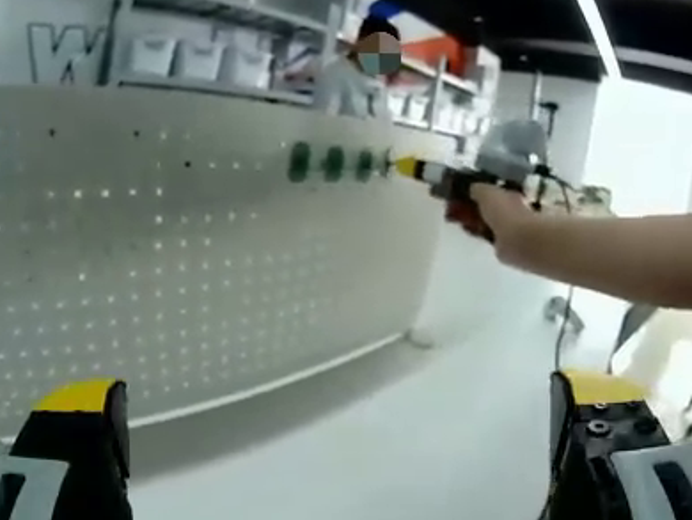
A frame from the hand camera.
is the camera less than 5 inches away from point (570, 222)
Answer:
No.
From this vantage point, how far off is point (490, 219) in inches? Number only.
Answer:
14.8
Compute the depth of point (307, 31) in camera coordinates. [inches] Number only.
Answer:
100.3
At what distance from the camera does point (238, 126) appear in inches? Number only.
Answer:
13.1
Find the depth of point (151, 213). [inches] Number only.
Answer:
12.1
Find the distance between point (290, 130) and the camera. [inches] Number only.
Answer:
14.8
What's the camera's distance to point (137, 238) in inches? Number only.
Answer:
12.0
